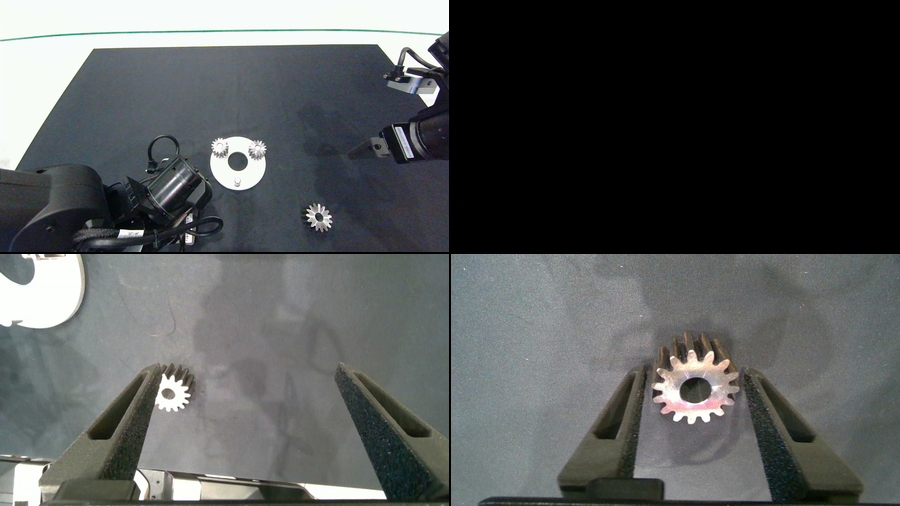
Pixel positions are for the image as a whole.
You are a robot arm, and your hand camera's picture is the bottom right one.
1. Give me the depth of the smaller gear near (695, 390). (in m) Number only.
0.113
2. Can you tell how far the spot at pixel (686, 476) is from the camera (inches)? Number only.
7.1
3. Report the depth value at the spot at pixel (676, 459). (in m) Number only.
0.169
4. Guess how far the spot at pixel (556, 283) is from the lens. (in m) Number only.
0.101
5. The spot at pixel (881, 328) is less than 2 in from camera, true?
Nope
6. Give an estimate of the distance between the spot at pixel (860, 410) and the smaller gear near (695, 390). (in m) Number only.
0.120
